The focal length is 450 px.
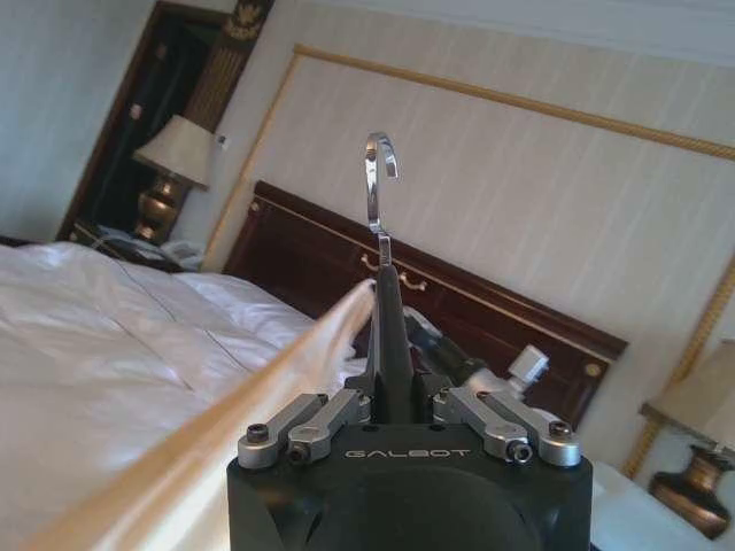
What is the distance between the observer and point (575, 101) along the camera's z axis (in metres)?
1.909

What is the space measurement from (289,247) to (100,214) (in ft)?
6.638

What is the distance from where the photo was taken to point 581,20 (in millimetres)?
1948

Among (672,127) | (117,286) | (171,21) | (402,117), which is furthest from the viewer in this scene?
(171,21)

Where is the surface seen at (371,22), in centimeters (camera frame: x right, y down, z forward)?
(0.4, -140.1, 243.9)

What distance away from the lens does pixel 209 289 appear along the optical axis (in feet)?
6.663

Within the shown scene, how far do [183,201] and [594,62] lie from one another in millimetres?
2383

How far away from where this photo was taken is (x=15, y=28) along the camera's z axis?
2797 millimetres

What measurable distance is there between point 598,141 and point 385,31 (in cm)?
126.6

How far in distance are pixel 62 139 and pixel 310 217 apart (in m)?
2.241

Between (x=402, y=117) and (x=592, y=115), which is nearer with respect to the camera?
(x=592, y=115)

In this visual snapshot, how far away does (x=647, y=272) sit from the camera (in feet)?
5.576

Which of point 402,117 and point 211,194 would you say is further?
point 211,194

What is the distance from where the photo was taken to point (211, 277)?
84.24 inches

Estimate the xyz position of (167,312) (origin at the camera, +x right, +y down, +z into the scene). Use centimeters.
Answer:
(-63.6, 10.1, 140.7)

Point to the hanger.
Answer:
(373, 200)

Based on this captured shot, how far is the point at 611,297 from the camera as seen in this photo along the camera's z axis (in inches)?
68.43

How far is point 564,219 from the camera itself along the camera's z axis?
185.4 centimetres
